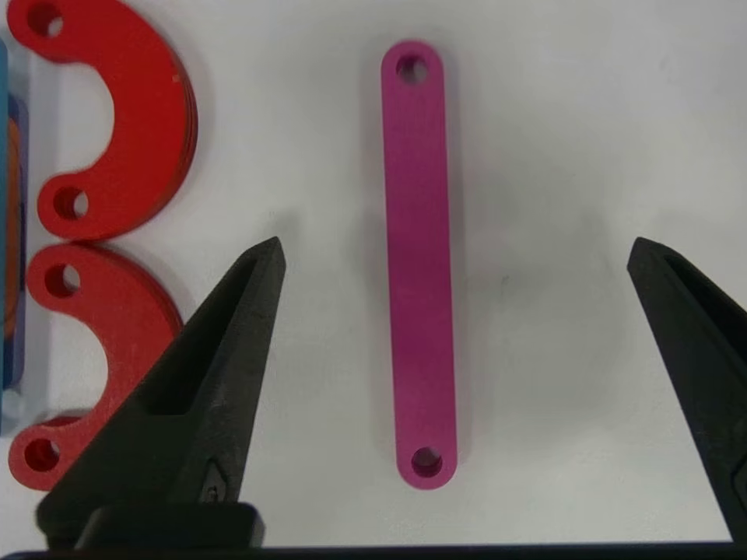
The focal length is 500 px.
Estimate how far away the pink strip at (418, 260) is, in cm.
14.4
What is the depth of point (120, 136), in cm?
14.0
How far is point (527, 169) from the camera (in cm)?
15.3
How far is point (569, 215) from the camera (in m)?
0.153
